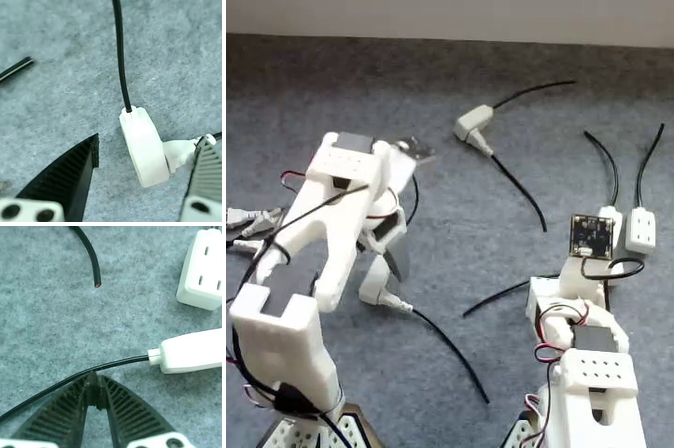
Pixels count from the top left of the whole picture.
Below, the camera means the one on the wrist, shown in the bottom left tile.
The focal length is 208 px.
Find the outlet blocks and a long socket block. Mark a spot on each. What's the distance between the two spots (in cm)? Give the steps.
Outlet blocks: pixel (207, 270), depth ≈ 13.4 cm
Long socket block: pixel (207, 348), depth ≈ 12.0 cm
Difference across the image ≈ 5.0 cm
Depth difference = 13.4 − 12.0 = 1.4 cm
Straight-line distance = √(difference across the image² + depth difference²) = √(5.0² + 1.4²) = 5.2 cm
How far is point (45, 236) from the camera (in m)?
0.164
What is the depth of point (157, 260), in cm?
15.8
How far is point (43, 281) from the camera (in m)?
0.156
